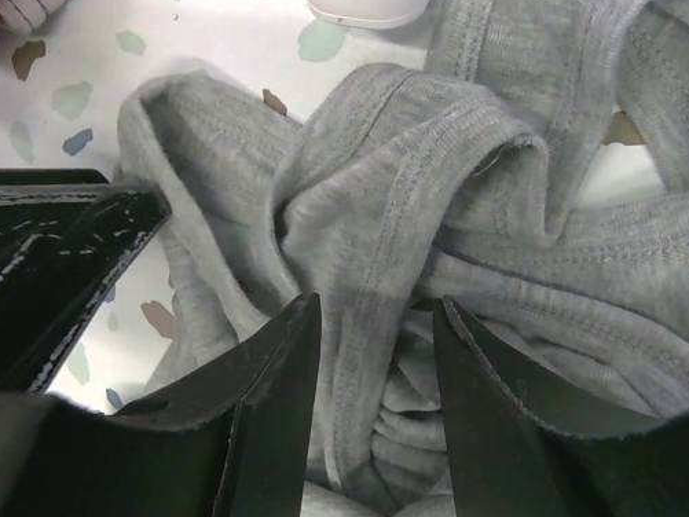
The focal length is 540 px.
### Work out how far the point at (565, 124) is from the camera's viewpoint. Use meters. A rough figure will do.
Around 0.13 m.

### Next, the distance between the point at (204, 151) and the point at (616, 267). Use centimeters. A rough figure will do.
About 12 cm, straight-line.

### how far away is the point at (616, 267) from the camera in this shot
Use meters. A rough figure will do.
It's roughly 0.13 m from the lens.

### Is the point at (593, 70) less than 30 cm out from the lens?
yes

